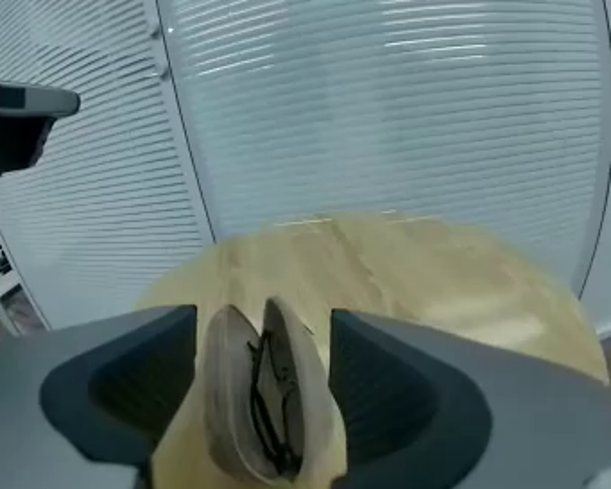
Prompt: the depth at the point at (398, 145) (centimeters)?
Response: Roughly 53.9 centimeters from the viewpoint.

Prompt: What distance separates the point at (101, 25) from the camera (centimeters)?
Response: It's about 41.1 centimeters away.

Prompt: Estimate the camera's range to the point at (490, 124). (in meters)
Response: About 0.502 meters.

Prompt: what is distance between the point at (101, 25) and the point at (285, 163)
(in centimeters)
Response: Just about 60.4 centimeters.

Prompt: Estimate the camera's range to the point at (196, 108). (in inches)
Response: Estimated at 20.4 inches.

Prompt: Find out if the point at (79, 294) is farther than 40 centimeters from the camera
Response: yes

